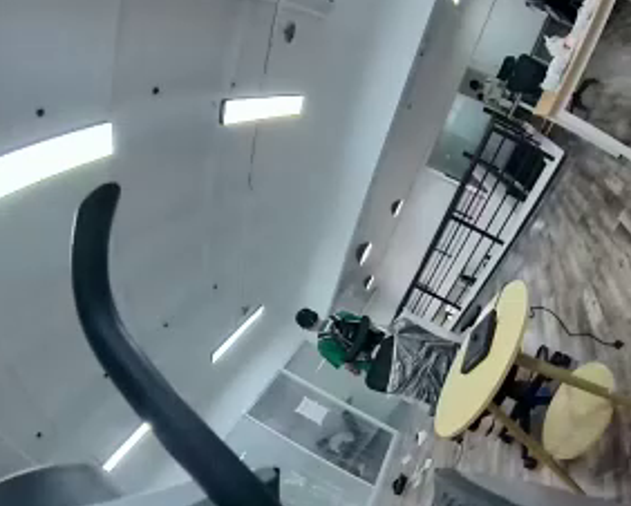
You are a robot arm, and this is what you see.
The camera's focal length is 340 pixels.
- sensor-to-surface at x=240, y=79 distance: 3.8 meters
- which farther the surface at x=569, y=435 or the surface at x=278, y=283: the surface at x=278, y=283
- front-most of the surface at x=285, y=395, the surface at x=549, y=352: the surface at x=549, y=352
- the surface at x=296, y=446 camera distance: 4.9 meters
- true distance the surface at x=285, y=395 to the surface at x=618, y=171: 5.6 meters
